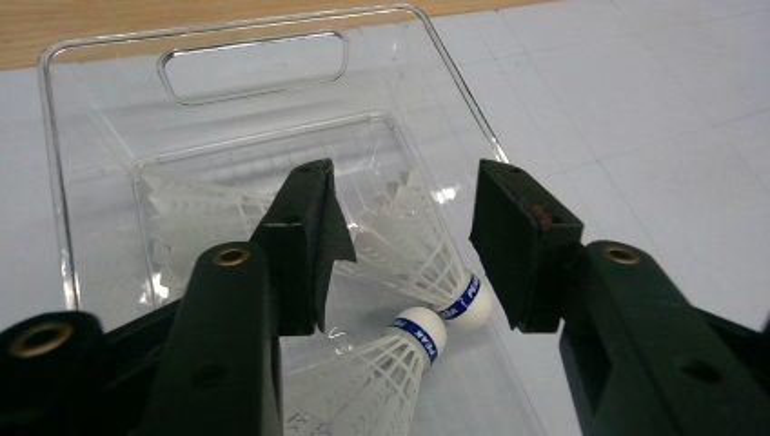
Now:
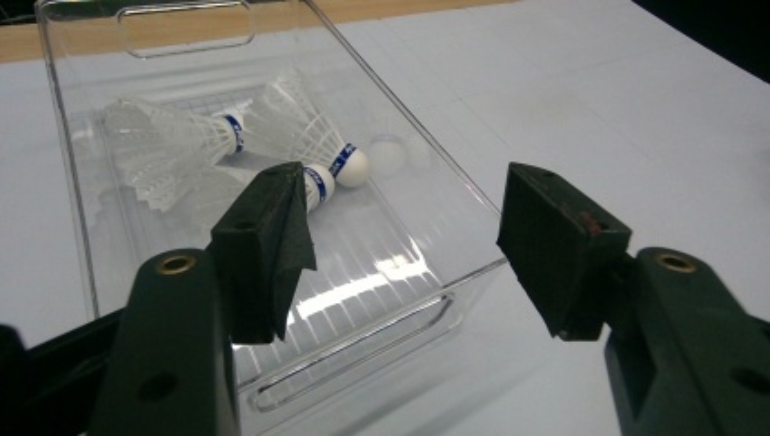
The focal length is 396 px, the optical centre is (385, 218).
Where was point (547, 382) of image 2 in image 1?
out of view
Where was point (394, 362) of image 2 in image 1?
out of view
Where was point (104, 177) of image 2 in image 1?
[141, 280]
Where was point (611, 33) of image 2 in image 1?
out of view
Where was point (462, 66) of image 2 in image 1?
[601, 100]
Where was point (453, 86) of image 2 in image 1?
[589, 136]
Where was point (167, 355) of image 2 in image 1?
on the gripper
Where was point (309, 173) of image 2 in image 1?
[420, 336]
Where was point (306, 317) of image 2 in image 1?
out of view
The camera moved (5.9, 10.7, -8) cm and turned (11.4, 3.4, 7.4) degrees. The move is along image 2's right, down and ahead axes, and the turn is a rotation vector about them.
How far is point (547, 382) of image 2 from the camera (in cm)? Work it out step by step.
Match in image 1: out of view, so can't triangulate
Depth ≈ 21.1 cm
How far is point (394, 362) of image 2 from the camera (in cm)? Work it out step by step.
Match in image 1: out of view, so can't triangulate
Depth ≈ 20.5 cm
